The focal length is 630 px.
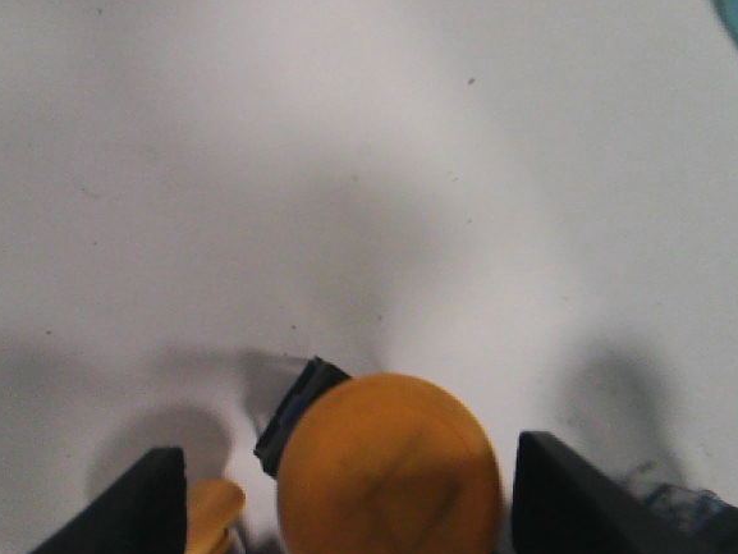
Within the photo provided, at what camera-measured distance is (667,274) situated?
8.63 inches

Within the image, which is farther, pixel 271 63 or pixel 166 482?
pixel 271 63

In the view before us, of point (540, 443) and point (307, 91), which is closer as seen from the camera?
point (540, 443)

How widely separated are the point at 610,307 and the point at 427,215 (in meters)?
0.070

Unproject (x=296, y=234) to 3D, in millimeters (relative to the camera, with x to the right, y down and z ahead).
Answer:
(-23, -13, 195)

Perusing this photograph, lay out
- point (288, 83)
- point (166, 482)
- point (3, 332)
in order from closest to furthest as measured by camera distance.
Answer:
point (166, 482)
point (3, 332)
point (288, 83)

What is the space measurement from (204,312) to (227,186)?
39mm

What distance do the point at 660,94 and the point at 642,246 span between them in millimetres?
55

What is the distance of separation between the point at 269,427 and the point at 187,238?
0.062 metres

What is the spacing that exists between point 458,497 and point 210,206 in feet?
0.393

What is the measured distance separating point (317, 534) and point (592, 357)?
5.37 inches

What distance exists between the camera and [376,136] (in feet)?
0.666

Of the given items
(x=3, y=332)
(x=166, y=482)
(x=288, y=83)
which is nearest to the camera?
(x=166, y=482)

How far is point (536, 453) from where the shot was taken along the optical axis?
101 mm

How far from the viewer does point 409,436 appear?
0.108 m

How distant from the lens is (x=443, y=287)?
8.02 inches

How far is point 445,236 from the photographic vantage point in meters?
0.206

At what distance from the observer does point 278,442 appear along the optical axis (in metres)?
0.165

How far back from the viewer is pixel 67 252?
7.16 inches

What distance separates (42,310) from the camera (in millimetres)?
180

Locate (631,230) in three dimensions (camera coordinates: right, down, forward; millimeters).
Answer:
(90, -16, 218)

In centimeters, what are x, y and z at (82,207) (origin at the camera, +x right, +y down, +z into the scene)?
(-8.4, -2.0, 18.3)
